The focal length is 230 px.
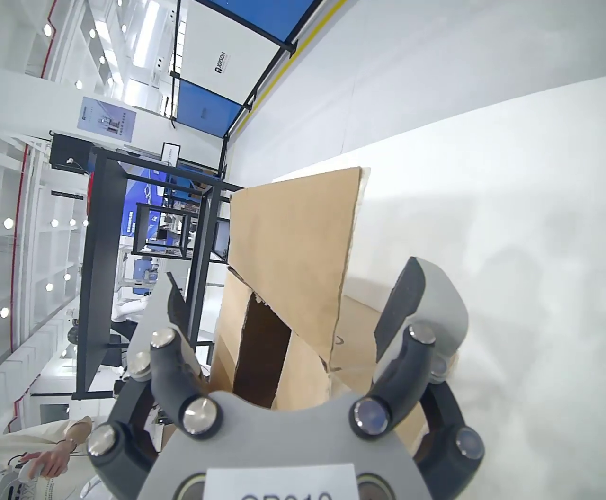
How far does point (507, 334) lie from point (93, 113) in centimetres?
455.9

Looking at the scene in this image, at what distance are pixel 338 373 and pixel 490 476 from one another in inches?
7.12

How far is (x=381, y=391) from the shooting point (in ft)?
0.20

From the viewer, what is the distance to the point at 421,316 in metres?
0.07

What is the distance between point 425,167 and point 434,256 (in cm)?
10.5

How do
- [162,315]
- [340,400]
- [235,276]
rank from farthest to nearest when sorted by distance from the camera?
[235,276] → [162,315] → [340,400]

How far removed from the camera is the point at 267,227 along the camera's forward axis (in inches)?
8.67

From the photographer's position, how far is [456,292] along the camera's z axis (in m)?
0.08

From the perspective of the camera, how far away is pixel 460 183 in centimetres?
22.5

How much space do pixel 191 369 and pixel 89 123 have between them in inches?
175.58

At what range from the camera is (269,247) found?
0.22m

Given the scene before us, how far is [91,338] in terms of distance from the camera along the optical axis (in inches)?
26.86

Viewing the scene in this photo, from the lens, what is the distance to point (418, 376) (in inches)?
2.50

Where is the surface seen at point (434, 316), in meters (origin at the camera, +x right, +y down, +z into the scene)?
(0.046, 0.023, 0.075)

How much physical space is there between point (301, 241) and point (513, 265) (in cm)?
18.0

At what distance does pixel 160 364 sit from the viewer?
68 millimetres

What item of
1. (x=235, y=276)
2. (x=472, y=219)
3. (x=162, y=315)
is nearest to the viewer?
(x=162, y=315)

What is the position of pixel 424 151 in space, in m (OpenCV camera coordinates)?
(0.150, -0.115, 0.263)

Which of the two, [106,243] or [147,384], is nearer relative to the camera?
[147,384]

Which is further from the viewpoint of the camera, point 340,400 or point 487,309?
point 487,309

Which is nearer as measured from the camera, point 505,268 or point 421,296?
point 421,296

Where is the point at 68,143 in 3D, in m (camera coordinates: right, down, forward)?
(-3.224, -1.489, 2.966)
